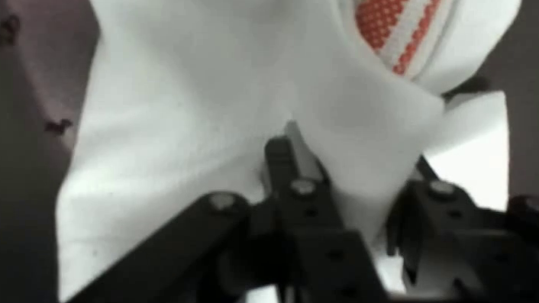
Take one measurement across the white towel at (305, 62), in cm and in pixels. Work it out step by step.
True size ~ 10.8 cm
Edges: (92, 62), (480, 62)
Size in pixels = 480 - 92 = 388 px
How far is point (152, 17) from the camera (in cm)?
14.8
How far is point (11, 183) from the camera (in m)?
0.181
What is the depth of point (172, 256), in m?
0.102
